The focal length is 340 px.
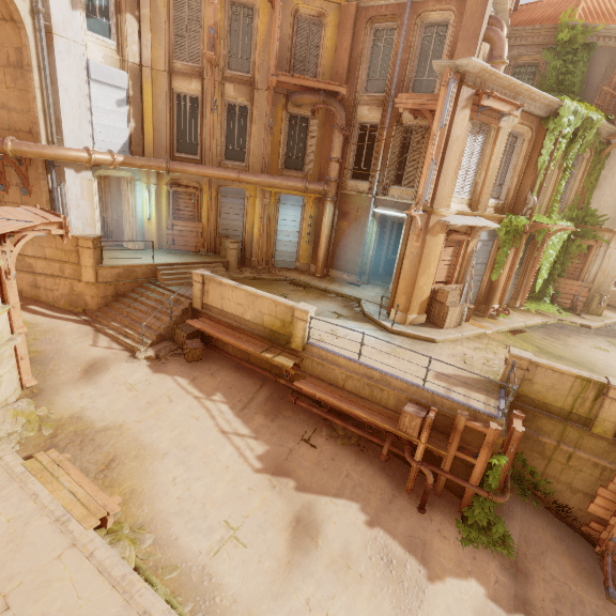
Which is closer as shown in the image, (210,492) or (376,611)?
(376,611)

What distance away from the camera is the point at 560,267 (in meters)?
17.8

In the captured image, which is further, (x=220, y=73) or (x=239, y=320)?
(x=220, y=73)

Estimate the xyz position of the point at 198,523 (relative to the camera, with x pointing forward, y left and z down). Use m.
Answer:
(8.28, 2.56, 5.05)

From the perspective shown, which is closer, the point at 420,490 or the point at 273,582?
the point at 273,582

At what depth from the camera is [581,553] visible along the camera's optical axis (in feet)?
30.8

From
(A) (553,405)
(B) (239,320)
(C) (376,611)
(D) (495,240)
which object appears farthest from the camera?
(D) (495,240)

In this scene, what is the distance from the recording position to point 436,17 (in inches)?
526

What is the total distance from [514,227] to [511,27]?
9.72 metres

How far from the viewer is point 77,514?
730 centimetres

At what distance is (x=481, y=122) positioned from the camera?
40.1ft

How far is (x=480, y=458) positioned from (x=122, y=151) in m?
17.7

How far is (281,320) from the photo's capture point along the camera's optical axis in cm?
1167

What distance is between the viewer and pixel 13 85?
484 inches

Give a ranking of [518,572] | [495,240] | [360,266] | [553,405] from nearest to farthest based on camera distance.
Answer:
[518,572]
[553,405]
[495,240]
[360,266]

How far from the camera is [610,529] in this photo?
923 centimetres

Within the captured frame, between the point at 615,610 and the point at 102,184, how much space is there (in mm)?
23771

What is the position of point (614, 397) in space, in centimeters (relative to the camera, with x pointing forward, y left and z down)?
(875, -800, 232)

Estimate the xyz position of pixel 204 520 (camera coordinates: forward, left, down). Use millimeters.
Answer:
(8378, 2437, 5040)

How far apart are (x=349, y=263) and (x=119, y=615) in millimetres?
15020

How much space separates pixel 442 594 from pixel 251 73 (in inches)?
778

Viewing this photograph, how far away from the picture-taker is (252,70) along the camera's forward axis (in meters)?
15.4

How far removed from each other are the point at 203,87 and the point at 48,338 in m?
12.3
